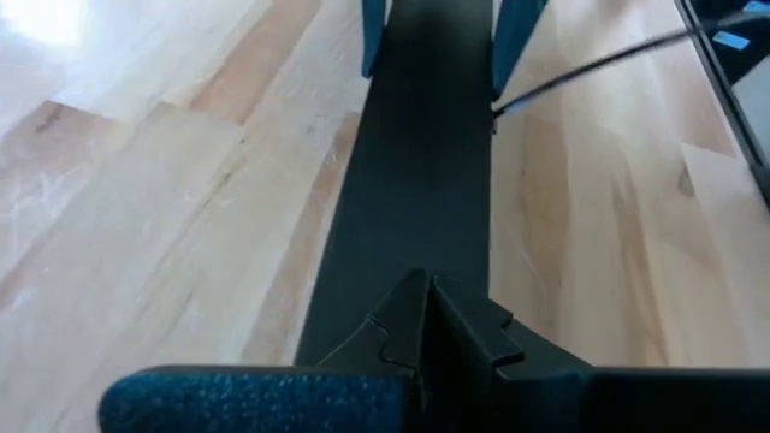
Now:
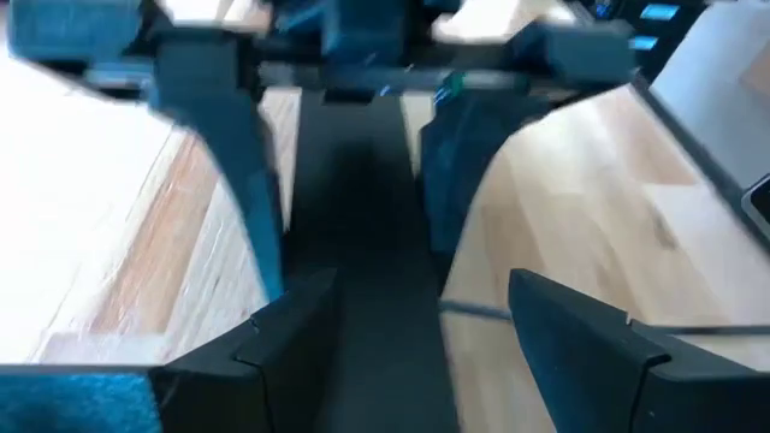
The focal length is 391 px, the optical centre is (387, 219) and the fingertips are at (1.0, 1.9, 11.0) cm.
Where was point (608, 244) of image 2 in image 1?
[630, 178]
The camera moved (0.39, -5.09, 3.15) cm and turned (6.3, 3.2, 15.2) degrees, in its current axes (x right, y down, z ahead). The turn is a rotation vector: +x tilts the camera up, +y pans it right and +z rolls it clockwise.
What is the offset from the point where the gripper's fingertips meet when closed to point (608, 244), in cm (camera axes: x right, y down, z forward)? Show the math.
In image 1: (630, 178)
Lens distortion: small
Without the rotation = (630, 178) rotated by (-6.3, -3.2, -15.2) degrees = (585, 165)
Shift in y = 165 − 244 = -79 px
Pixels from centre = 165 − 219 = -54 px
Depth = (focal length × move down − pixels from centre × move ahead) / shift = (391 × (-5.09) − (-54) × 3.15) / (-79) = (-1990.19 − (-170.1)) / (-79) = -1820.09 / (-79) = 23.0 cm
Right of the camera = (x − centre x) × depth / focal length = (608 − 387) × 23.0 / 391 = 13.0 cm
Down from the camera = (y − centre y) × depth / focal length = (244 − 219) × 23.0 / 391 = 1.5 cm
From the fingertips = (right, down, depth) − fingertips = (13.0, 1.5, 23.0) − (1.0, 1.9, 11.0) = (12.0, -0.4, 12.0) cm
If I closed now, would that point be between the fingertips? no
